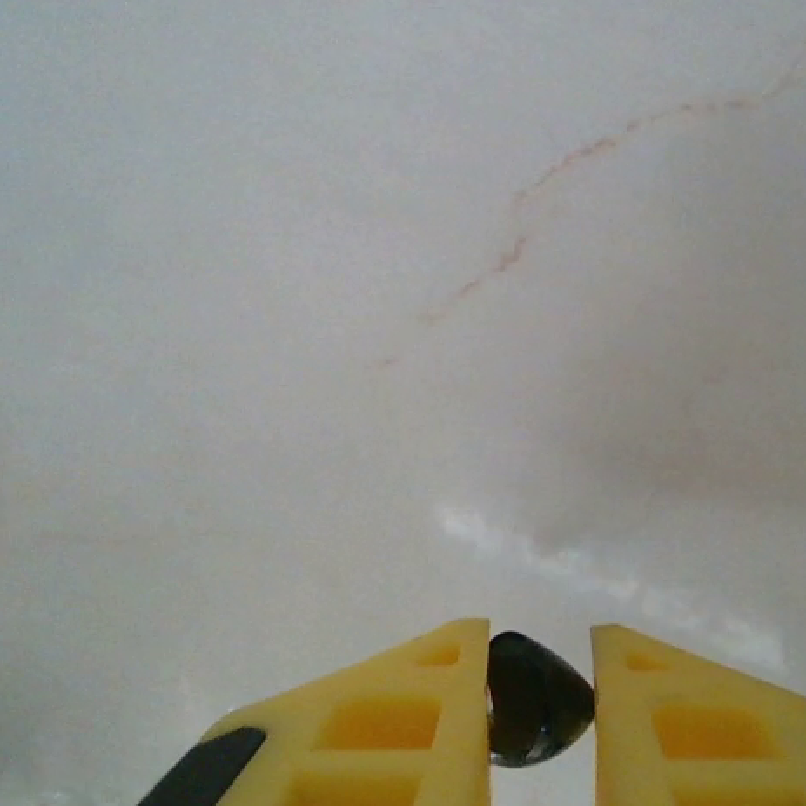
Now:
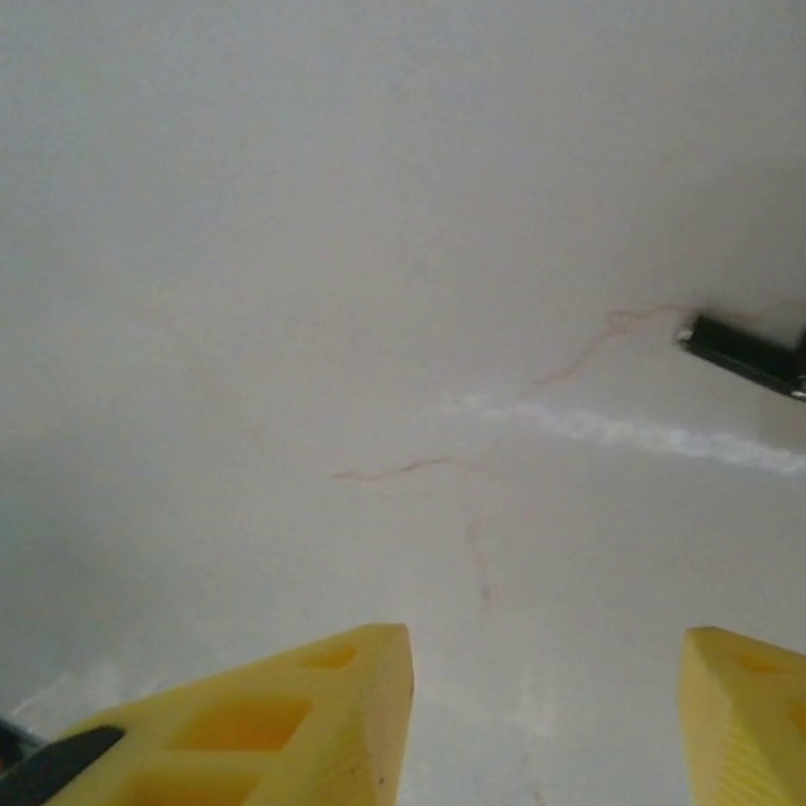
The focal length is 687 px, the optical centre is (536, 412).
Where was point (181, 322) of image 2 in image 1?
[551, 767]
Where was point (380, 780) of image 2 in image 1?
on the gripper
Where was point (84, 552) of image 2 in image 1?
out of view
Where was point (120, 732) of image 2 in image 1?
on the gripper
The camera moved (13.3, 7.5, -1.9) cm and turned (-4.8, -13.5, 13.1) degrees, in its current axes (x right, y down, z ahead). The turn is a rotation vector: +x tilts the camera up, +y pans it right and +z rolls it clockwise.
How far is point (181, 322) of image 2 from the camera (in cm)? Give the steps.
Match in image 1: (551, 767)
Lens distortion: small
With the camera's turn undone = (551, 767) rotated by (4.8, 13.5, -13.1) degrees = (787, 681)
Disparity in x = 787 − 181 = 606 px
Pixels from centre = 787 − 536 = 251 px
Depth = (focal length × move right − pixels from centre × move ahead) / disparity = (687 × 13.3 − 251 × (-1.9)) / 606 = (9137.1 − (-476.9)) / 606 = 9614 / 606 = 15.9 cm
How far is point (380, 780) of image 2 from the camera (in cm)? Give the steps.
Match in image 1: it moves with the camera, so can't triangulate
Depth ≈ 8.0 cm
